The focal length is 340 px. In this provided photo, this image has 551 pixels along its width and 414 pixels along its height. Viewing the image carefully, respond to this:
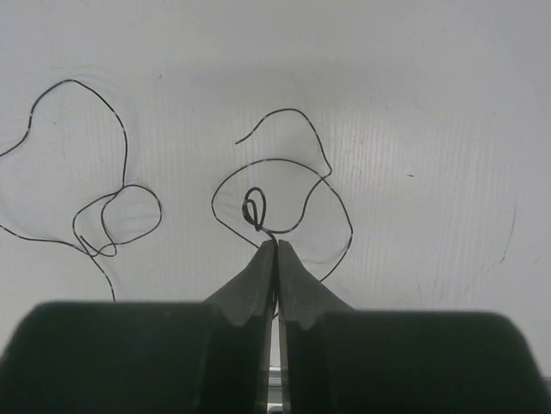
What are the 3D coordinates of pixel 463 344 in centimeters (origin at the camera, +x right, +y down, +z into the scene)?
(1.7, 1.3, 3.0)

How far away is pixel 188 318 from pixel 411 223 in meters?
0.289

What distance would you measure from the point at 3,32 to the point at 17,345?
0.363 meters

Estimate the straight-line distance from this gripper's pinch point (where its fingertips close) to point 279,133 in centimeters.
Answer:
16.0

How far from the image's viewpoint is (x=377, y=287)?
308mm

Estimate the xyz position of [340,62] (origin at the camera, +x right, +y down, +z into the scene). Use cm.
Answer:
(5.0, -11.7, 27.1)

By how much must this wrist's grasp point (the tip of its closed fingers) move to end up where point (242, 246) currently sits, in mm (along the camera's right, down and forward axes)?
(-32, 19, 161)

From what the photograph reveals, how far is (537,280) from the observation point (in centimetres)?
29.4

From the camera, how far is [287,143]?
0.946 feet

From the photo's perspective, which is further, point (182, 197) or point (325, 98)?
point (182, 197)

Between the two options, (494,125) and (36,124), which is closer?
(494,125)

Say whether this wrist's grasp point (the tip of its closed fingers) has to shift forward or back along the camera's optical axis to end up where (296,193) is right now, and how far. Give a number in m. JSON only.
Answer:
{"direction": "forward", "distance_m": 0.147}

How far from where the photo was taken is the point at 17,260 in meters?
0.316

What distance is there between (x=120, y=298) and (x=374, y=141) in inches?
10.95

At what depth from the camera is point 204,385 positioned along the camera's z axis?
0.028 metres

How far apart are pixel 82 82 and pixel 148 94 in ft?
0.192

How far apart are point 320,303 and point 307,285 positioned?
1.3cm

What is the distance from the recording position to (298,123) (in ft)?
0.932

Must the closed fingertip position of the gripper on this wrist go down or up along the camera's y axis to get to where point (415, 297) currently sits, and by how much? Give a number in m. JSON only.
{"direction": "down", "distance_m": 0.066}

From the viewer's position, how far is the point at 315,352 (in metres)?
0.033

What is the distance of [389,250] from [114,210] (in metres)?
0.253

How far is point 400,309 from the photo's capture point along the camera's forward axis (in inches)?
12.03

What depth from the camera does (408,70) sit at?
0.268 metres

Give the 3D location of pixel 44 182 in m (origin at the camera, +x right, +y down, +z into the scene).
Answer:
(-0.215, -0.022, 0.302)
